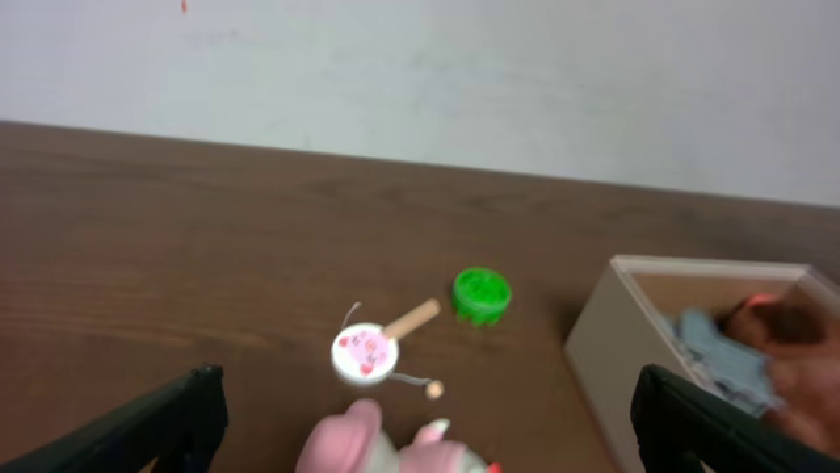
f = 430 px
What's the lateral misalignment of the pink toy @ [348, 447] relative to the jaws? Left: 1.5 inches.
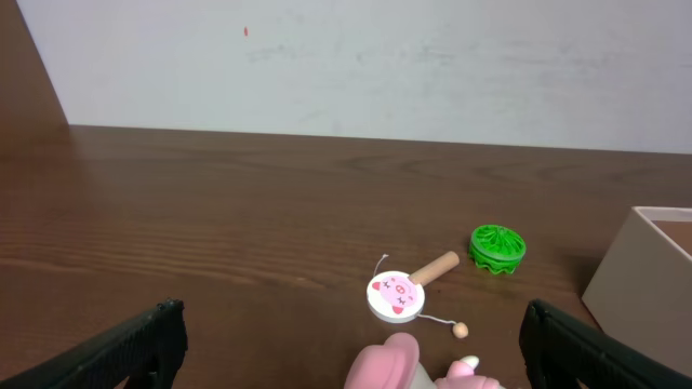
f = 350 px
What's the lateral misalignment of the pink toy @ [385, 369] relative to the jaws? Right: 0.8 inches.
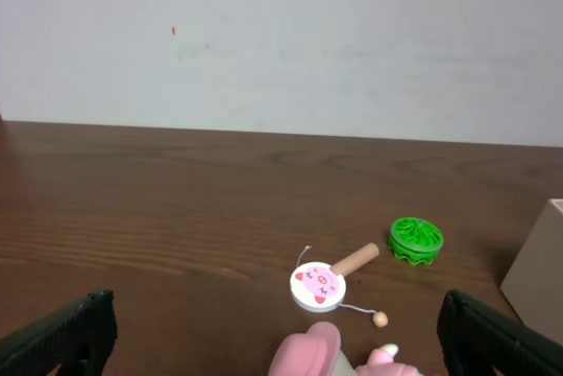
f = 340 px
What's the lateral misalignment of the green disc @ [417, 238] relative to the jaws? Right: 5.7 inches.
